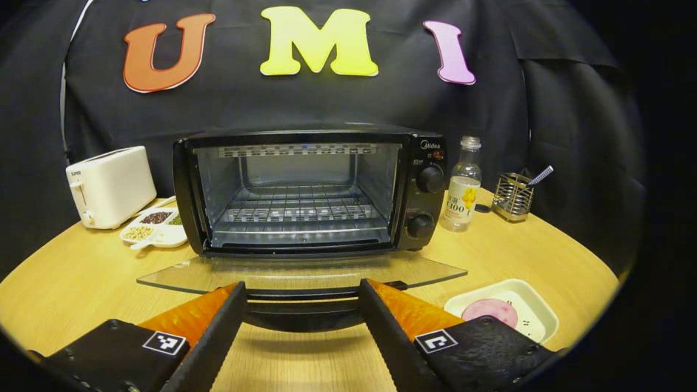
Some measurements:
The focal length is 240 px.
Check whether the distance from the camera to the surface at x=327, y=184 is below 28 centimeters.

Nope.

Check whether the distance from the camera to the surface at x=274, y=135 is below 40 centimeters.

Yep.

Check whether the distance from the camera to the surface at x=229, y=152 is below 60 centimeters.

Yep.

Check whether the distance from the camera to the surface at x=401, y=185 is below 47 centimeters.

Yep.

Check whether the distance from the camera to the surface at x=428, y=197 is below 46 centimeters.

Yep.

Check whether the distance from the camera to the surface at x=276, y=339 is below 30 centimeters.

Yep.

